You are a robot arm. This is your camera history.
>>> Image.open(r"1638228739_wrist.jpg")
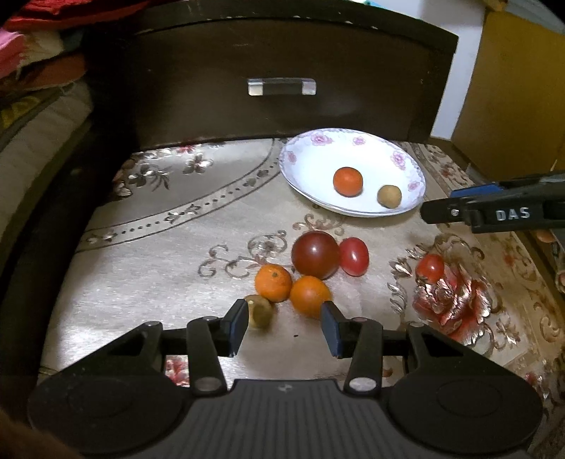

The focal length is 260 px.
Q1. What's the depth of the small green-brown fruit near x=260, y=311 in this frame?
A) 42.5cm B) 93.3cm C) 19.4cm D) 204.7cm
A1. C) 19.4cm

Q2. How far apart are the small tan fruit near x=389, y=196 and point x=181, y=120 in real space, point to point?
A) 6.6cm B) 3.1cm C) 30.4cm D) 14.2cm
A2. C) 30.4cm

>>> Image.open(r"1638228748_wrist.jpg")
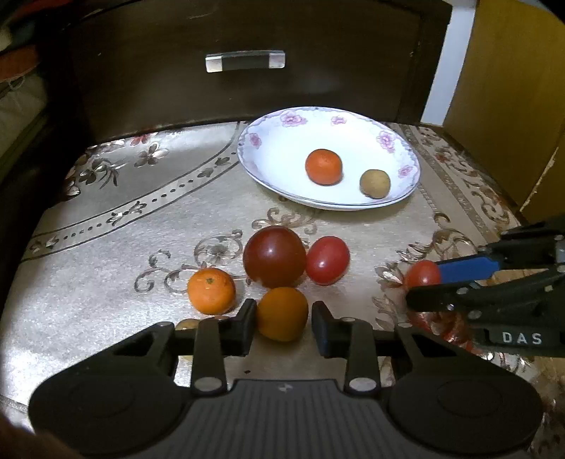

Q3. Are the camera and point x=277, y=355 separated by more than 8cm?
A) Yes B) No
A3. A) Yes

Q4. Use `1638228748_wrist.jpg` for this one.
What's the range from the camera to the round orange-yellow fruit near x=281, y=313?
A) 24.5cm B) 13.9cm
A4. B) 13.9cm

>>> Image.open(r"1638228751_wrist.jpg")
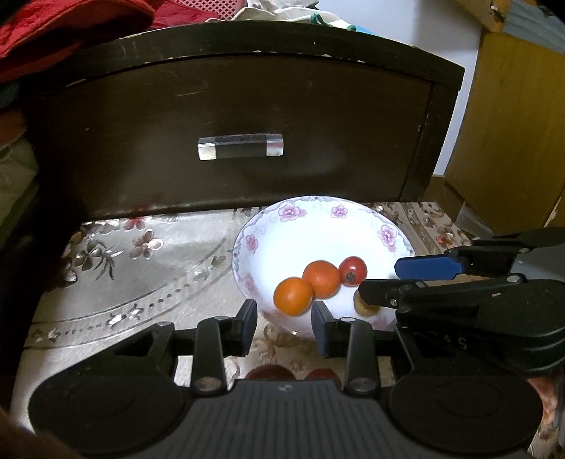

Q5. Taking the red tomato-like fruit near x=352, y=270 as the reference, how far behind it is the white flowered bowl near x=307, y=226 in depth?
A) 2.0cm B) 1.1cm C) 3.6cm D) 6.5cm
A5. D) 6.5cm

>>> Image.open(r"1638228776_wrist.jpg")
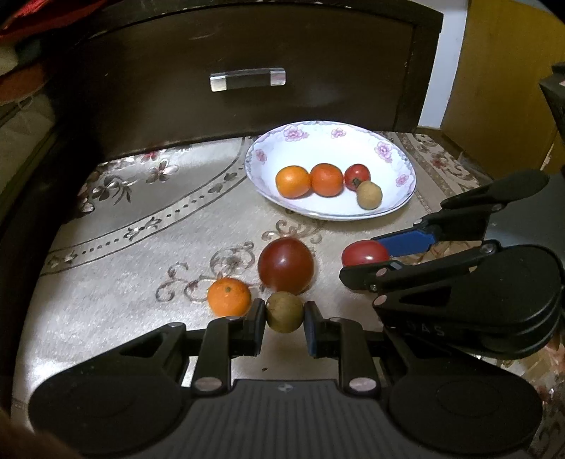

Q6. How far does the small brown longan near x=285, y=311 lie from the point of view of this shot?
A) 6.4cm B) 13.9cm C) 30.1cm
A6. B) 13.9cm

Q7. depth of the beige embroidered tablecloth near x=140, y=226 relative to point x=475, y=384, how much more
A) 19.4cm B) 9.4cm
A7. A) 19.4cm

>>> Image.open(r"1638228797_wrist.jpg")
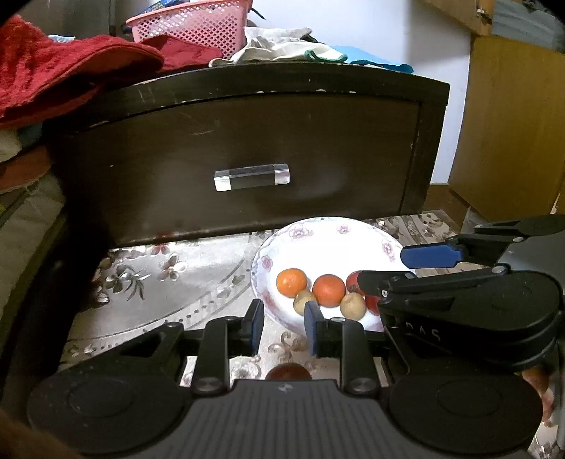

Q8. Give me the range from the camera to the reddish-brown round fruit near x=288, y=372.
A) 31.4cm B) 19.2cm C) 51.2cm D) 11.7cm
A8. B) 19.2cm

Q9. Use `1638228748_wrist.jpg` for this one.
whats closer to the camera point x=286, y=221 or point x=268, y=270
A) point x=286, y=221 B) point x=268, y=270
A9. B) point x=268, y=270

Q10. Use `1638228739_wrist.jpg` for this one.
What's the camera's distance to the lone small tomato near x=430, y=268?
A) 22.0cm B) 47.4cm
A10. A) 22.0cm

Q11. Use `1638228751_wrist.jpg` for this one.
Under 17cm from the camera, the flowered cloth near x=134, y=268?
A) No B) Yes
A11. A) No

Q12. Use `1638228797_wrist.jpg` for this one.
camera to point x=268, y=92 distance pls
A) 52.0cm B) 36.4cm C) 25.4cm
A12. C) 25.4cm

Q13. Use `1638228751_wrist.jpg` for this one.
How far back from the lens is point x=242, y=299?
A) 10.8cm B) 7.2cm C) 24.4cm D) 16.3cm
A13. C) 24.4cm

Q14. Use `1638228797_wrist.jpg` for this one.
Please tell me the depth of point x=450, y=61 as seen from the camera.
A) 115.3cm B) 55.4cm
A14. B) 55.4cm

